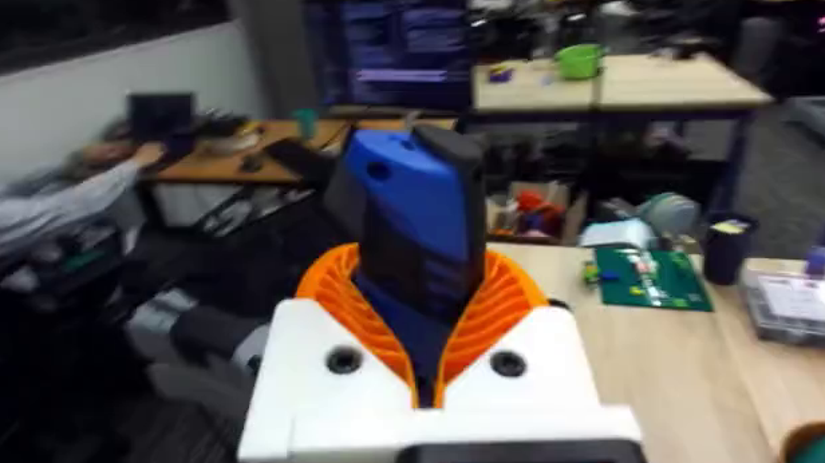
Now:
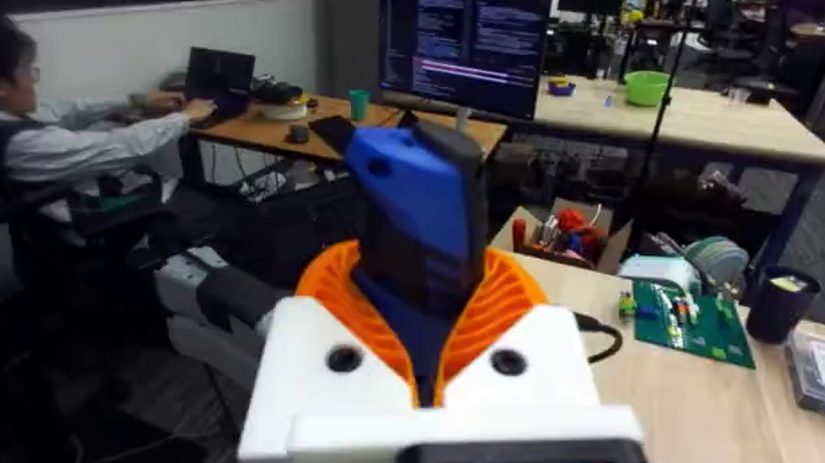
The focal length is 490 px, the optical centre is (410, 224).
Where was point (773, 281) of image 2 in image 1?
[716, 227]
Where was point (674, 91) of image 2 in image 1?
[607, 60]
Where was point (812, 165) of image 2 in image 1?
[746, 108]
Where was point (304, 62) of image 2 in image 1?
[246, 90]
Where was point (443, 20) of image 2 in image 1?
[372, 29]
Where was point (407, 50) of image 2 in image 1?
[342, 63]
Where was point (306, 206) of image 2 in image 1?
[270, 233]
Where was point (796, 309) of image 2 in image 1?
[741, 249]
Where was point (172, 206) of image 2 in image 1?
[137, 255]
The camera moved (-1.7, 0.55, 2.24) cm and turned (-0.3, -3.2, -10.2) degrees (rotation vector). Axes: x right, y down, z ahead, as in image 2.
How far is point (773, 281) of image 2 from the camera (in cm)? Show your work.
In image 1: (716, 227)
Lens distortion: small
Without the rotation = (716, 227) rotated by (0.3, 3.2, 10.2) degrees = (750, 283)
Shift in x = 750 − 773 = -23 px
Pixels from centre = 750 − 410 = 340 px
Depth = (focal length × move right − pixels from centre × move ahead) ÷ shift = (490 × (-1.7) − 340 × 2.24) ÷ (-23) = (-833 − 761.6) ÷ (-23) = -1594.6 ÷ (-23) = 69.3 cm
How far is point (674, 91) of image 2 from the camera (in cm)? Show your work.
In image 1: (607, 60)
Lens distortion: small
Without the rotation = (607, 60) rotated by (0.3, 3.2, 10.2) degrees = (667, 94)
Shift in x = 667 − 674 = -7 px, too small to triangulate
Depth ≈ 234.4 cm
